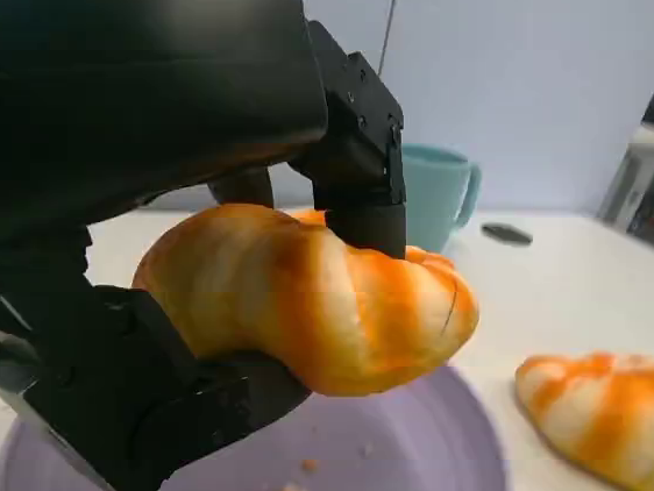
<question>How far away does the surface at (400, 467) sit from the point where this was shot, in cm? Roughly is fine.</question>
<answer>20 centimeters</answer>
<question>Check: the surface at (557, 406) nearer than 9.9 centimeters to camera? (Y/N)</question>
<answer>N</answer>
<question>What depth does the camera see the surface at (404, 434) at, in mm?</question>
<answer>219 millimeters</answer>
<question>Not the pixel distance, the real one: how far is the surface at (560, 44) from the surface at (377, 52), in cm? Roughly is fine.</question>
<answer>20 centimeters</answer>
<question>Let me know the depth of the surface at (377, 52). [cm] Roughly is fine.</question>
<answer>44 centimeters</answer>
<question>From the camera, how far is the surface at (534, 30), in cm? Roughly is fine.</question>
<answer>46 centimeters</answer>
